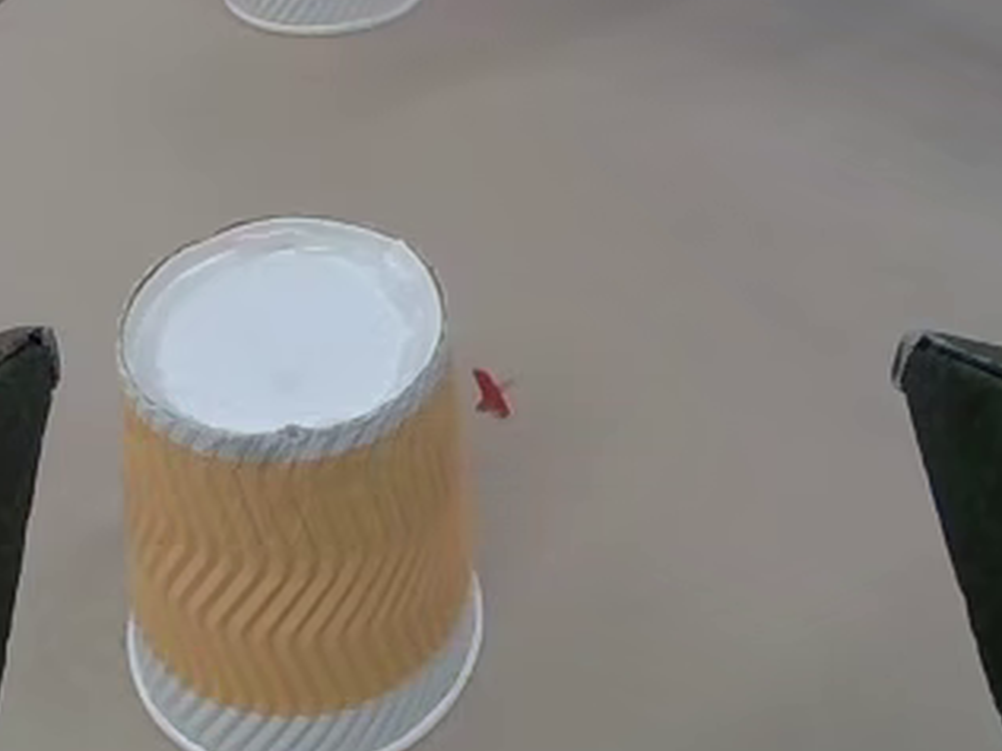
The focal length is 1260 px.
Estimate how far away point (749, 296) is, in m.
0.308
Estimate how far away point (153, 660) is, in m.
0.219
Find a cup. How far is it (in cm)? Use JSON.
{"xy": [299, 483], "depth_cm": 18.2}
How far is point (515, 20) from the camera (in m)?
0.406
